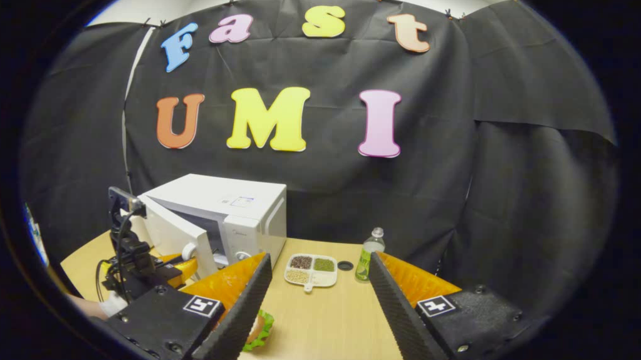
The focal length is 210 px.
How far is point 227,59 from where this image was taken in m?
0.70

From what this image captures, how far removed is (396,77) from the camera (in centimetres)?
66.2

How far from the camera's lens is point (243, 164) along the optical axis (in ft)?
2.72

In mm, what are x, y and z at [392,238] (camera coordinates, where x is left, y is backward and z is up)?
(-318, -805, -289)

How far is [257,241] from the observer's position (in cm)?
41.7

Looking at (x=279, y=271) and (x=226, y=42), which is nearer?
(x=279, y=271)

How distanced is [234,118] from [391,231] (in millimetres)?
882

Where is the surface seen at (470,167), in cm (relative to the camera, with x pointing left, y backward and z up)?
(-62.8, -66.2, 5.8)

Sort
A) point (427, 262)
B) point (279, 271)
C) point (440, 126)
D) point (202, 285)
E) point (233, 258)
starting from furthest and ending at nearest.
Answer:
point (427, 262), point (440, 126), point (279, 271), point (233, 258), point (202, 285)

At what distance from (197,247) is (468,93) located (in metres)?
1.07

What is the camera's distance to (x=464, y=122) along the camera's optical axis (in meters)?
0.63

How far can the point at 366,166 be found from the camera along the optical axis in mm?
761

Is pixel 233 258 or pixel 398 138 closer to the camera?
pixel 233 258

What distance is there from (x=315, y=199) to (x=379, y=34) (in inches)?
35.04

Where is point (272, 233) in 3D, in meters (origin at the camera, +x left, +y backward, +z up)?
(0.134, -0.530, -0.172)

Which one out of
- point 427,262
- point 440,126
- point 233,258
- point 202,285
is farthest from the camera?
point 427,262

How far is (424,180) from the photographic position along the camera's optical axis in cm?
72.7

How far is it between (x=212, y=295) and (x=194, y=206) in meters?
0.44

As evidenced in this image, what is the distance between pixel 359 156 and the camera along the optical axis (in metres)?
0.76

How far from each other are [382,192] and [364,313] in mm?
520

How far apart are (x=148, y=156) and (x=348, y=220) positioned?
3.819 feet

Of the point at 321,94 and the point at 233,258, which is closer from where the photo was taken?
the point at 233,258

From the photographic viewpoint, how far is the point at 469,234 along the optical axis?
620mm
